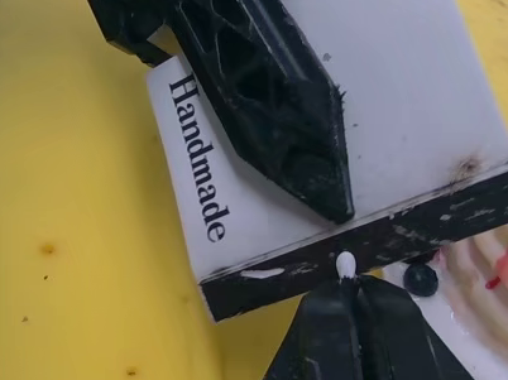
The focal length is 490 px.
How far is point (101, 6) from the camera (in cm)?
13.0
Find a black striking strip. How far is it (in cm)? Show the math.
Pixel: (498, 201)
Endpoints: (360, 226), (375, 267)
Span in the image = √((375 − 360)² + (267 − 226)²) = 44 px
True span ≈ 1.0 cm
Depth = focal length × true span / span in the image = 490 × 1.0 / 44 = 11.1 cm
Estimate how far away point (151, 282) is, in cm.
17.6
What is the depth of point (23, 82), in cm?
21.3
